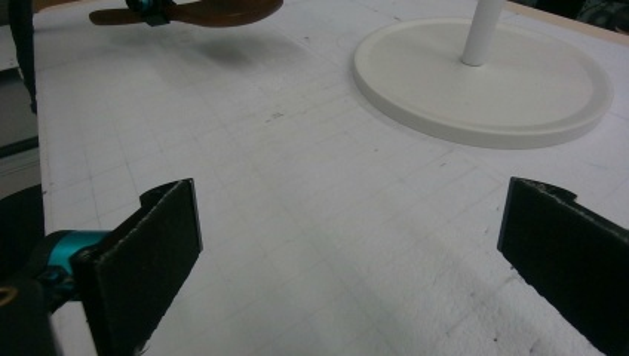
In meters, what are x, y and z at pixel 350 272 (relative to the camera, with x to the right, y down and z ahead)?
(0.018, 0.047, 0.160)

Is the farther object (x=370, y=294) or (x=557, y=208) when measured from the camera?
(x=370, y=294)

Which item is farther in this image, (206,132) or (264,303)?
(206,132)

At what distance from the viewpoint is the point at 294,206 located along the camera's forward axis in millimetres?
190

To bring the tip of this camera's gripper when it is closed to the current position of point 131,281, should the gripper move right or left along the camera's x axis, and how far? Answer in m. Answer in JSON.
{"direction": "left", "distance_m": 0.043}

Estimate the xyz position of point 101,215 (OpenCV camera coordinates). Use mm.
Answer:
(-126, 23, 189)

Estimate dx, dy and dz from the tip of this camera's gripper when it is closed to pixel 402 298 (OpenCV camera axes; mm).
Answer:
(32, 50, 37)

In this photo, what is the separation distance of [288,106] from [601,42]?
33.1cm

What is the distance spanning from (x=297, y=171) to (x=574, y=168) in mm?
179

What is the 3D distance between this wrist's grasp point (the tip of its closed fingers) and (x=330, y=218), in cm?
7.2

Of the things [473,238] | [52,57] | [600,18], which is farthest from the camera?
[600,18]

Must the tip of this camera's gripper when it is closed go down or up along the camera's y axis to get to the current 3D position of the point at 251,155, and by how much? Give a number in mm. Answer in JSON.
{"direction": "up", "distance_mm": 22}

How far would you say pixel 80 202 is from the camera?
19.7cm

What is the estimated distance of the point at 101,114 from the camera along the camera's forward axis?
10.36 inches

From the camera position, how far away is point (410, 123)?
0.777ft

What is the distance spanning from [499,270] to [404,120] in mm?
123

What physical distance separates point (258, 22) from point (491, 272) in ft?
1.196

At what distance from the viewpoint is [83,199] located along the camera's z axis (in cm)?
19.9

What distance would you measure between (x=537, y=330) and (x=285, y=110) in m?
0.208

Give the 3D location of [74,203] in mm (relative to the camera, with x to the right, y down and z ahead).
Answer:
(-147, 16, 197)

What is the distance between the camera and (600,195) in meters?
0.190

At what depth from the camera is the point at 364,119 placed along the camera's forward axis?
247mm

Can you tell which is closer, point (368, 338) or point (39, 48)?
point (368, 338)

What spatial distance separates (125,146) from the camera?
0.769 feet

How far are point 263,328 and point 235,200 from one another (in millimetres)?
78

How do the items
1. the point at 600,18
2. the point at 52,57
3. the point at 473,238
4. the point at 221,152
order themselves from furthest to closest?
1. the point at 600,18
2. the point at 52,57
3. the point at 221,152
4. the point at 473,238

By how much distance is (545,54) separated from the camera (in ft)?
0.961
